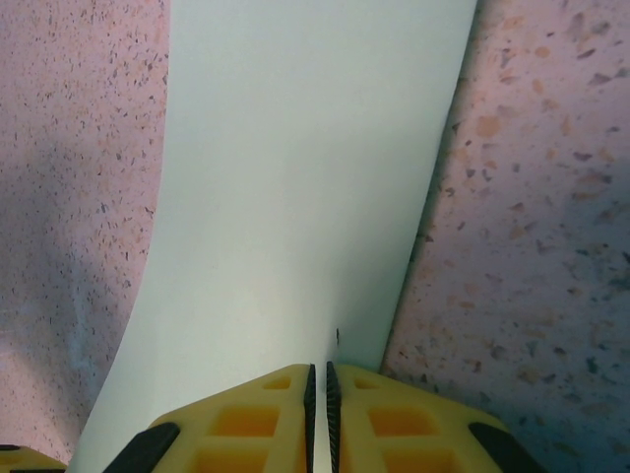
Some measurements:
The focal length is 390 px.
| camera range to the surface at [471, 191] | 7.5 cm |
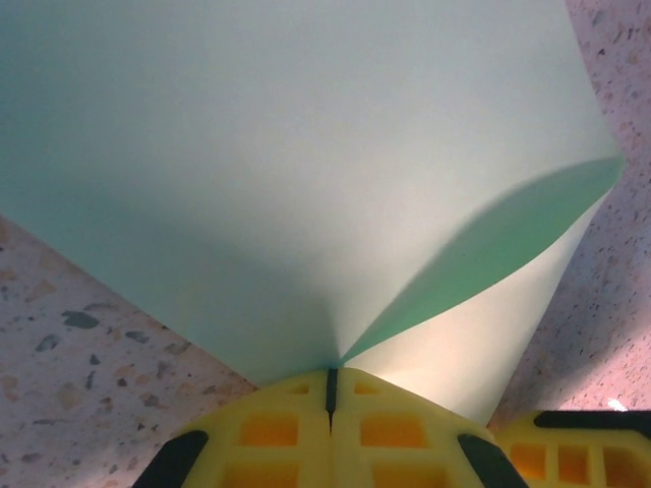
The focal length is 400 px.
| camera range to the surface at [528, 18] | 8.0 cm |
